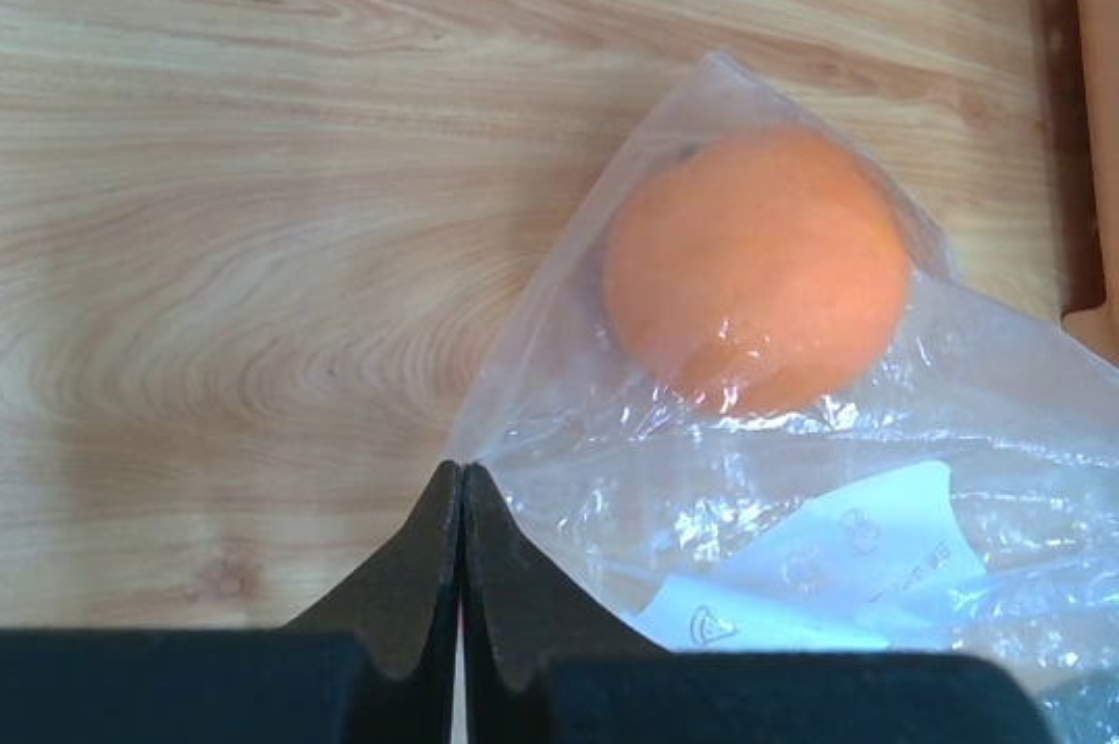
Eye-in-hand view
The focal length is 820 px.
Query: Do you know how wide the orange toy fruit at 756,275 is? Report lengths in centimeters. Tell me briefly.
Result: Edge to edge, the orange toy fruit at 756,275 spans 7.4 cm.
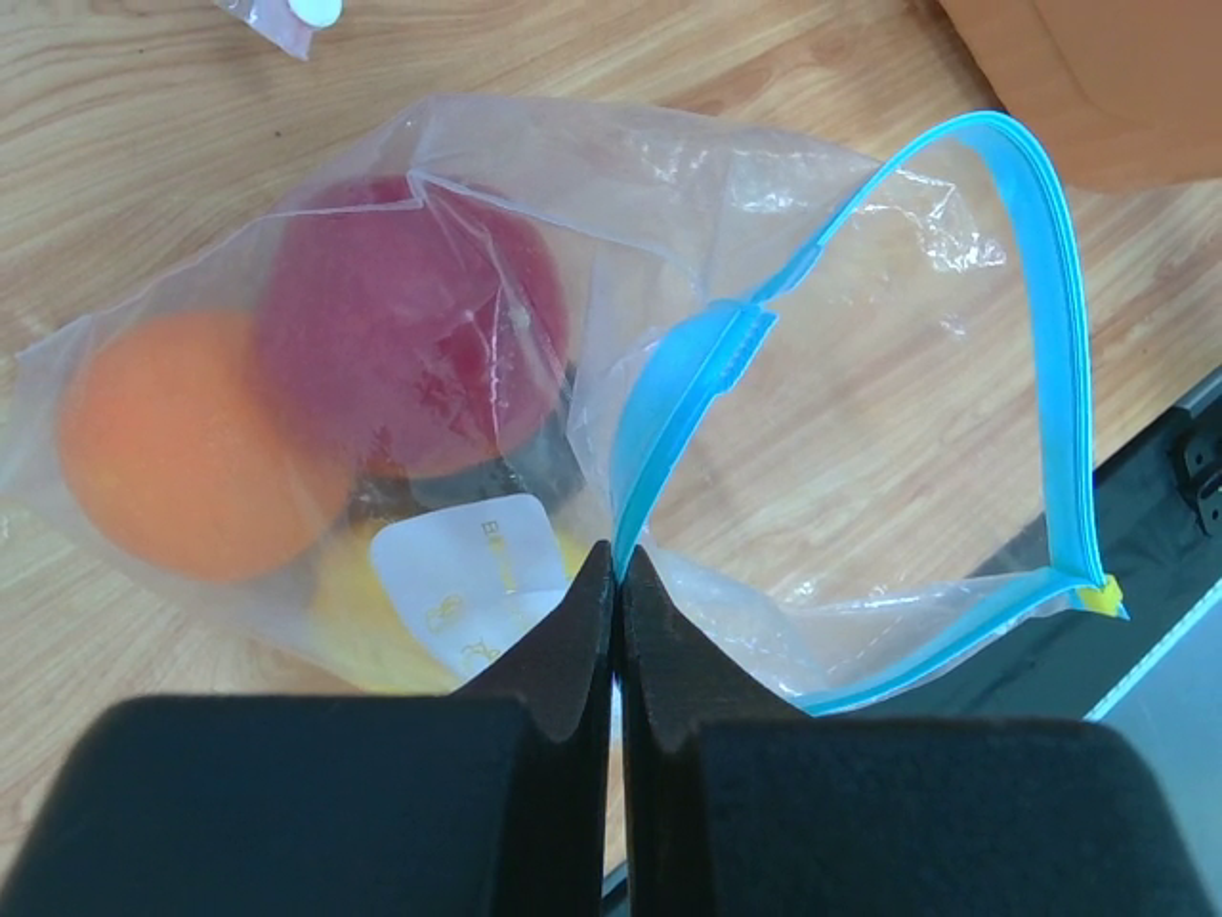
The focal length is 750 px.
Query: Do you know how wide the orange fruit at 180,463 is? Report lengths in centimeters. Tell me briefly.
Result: Edge to edge, the orange fruit at 180,463 spans 6.5 cm.
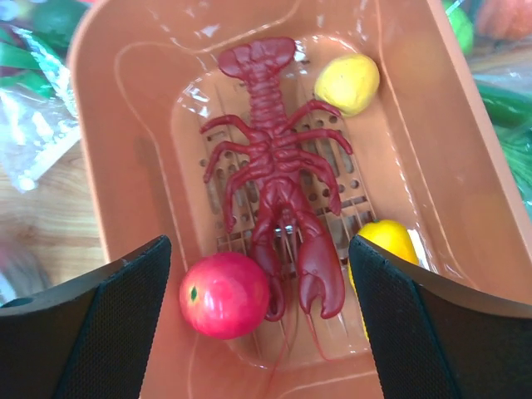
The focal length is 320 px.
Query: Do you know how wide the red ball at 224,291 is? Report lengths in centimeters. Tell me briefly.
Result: Edge to edge, the red ball at 224,291 spans 8.0 cm.
